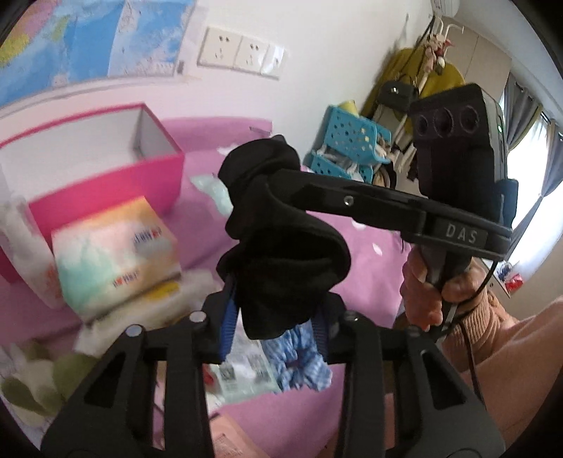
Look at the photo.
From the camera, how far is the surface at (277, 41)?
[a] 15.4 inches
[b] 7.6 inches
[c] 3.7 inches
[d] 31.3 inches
a
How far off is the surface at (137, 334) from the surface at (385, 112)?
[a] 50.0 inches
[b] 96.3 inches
a
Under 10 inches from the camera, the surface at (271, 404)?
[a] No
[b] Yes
b
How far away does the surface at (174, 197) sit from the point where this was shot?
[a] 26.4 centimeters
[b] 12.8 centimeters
a
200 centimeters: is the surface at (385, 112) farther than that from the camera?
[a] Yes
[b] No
b
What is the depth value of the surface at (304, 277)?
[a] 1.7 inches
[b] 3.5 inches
b
